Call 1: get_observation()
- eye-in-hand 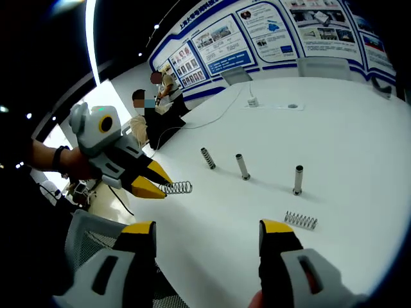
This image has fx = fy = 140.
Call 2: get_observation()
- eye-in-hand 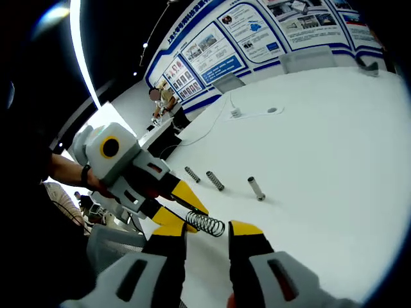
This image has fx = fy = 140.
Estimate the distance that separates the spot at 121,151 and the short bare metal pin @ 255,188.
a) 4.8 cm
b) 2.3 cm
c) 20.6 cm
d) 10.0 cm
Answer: c
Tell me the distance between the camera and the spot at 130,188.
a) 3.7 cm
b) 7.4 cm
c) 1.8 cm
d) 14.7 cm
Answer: d
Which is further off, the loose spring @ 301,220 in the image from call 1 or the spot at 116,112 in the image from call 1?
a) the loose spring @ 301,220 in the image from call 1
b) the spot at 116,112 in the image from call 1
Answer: b
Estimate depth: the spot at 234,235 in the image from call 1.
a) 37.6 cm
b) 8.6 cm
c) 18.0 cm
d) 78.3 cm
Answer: c
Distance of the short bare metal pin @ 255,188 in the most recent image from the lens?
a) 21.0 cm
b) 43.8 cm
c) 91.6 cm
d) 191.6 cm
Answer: a
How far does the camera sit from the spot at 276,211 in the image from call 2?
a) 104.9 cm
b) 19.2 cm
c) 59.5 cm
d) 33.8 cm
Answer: b
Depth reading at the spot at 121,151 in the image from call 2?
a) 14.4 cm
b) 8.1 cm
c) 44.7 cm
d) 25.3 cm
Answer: a
